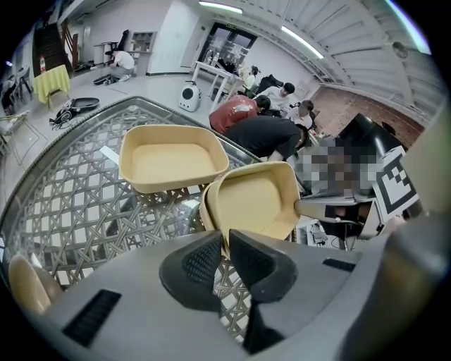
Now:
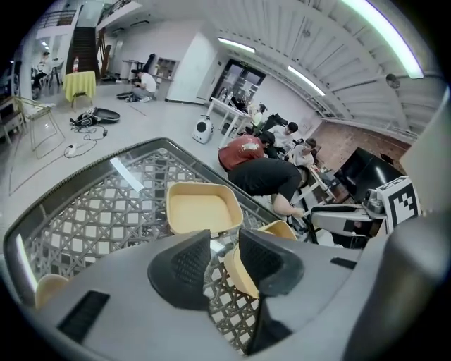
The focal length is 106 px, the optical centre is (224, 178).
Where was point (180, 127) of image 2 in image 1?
[164, 99]
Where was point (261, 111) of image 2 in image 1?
[254, 74]
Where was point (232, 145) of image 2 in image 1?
[223, 108]
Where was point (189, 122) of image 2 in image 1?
[174, 92]
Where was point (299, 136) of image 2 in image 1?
[295, 100]
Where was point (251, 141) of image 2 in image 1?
[244, 102]
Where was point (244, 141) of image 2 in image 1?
[236, 103]
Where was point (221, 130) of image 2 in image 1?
[211, 96]
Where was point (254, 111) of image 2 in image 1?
[245, 73]
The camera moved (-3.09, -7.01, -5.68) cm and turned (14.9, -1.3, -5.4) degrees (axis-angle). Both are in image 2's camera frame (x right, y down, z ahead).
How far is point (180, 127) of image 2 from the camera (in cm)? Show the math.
In image 1: (164, 99)
Lens distortion: too large to triangulate
Estimated depth: about 186.1 cm
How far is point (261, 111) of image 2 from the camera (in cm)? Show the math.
In image 1: (254, 74)
Lens distortion: too large to triangulate
Estimated depth: about 277.1 cm
